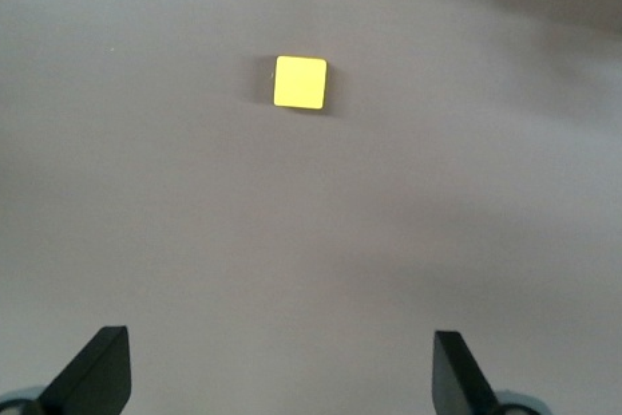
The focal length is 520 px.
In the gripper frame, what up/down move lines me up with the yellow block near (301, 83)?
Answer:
up: 0.089 meters
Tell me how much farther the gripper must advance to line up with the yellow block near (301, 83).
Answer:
about 0.372 meters
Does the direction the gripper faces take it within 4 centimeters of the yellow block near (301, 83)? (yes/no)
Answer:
no
